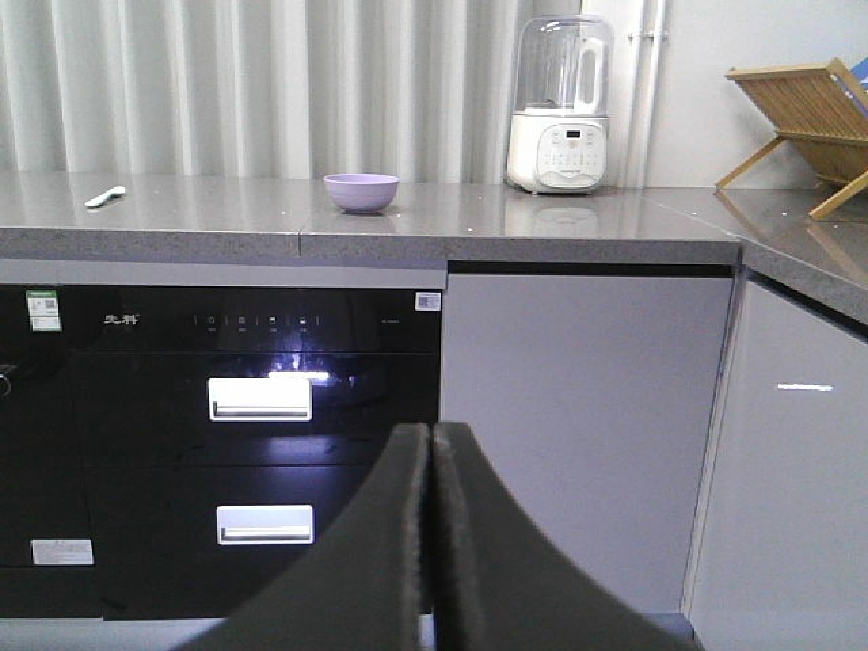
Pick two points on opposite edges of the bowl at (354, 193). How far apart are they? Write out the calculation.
Real span ≈ 11.8 cm
Edge pixels: (328, 193), (395, 193)
Span in pixels = 395 − 328 = 67 px
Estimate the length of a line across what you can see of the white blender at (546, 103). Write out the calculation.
Real span ≈ 20.7 cm
Edge pixels: (514, 102), (605, 106)
Span in pixels = √((605 − 514)² + (106 − 102)²) = 91 px
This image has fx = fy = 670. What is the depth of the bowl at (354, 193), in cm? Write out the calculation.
Depth = focal length × real span / span in pixels = 670 × 11.8 / 67 = 118.0 cm
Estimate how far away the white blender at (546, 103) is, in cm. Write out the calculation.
Depth = focal length × real span / span in pixels = 670 × 20.7 / 91 = 152.4 cm
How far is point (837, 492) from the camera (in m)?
0.85
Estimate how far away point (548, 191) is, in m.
1.49
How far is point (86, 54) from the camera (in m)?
1.58
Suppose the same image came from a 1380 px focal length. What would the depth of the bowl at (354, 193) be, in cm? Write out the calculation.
Depth = focal length × real span / span in pixels = 1380 × 11.8 / 67 = 243.0 cm
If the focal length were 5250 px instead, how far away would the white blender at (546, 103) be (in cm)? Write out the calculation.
Depth = focal length × real span / span in pixels = 5250 × 20.7 / 91 = 1194.2 cm
